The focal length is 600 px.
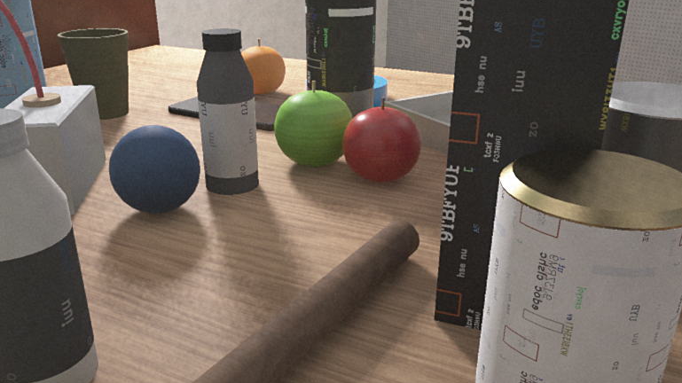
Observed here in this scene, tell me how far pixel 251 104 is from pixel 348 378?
0.259 m

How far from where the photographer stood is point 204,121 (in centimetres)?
47.6

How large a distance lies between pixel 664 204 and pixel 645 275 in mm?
25

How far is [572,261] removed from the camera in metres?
0.212

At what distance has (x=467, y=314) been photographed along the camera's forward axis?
12.76 inches

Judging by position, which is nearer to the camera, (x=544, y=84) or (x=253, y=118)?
(x=544, y=84)

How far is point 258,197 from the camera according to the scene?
490mm

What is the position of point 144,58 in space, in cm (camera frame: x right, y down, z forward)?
(-34.1, -22.9, 104.2)

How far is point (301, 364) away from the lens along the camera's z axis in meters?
0.298

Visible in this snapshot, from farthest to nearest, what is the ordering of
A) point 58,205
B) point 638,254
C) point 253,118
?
point 253,118 → point 58,205 → point 638,254

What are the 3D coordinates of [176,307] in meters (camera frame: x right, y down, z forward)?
(-0.095, 0.066, 0.344)

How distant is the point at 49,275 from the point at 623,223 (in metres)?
0.224

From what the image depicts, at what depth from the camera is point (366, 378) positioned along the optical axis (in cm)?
28.9

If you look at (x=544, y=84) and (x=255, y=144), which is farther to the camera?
(x=255, y=144)

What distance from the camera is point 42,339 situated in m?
0.257

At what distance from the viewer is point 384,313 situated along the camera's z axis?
0.340 meters

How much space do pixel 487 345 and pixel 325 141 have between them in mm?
294

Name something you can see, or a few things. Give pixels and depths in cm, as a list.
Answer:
- ball (154,169): 42.2 cm
- can (584,287): 21.4 cm
- cup (99,66): 66.7 cm
- bottle (13,263): 24.0 cm
